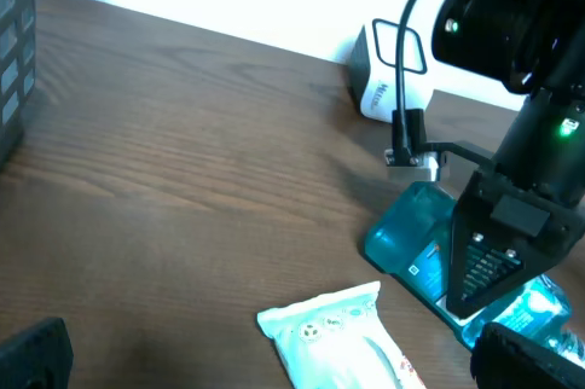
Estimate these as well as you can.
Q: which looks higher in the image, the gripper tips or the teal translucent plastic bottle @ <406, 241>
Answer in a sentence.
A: The teal translucent plastic bottle @ <406, 241> is higher in the image.
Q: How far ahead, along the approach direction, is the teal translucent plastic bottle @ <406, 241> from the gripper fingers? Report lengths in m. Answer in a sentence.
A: Counting only the direction the gripper points, the teal translucent plastic bottle @ <406, 241> is ahead of the jaw tips by 0.183 meters.
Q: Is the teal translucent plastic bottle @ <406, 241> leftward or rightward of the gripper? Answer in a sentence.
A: To line up with the teal translucent plastic bottle @ <406, 241>, the gripper must shift right.
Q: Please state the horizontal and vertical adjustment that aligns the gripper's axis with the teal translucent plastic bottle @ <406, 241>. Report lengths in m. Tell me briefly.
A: Shift 0.094 meters to the right and 0.080 meters down.
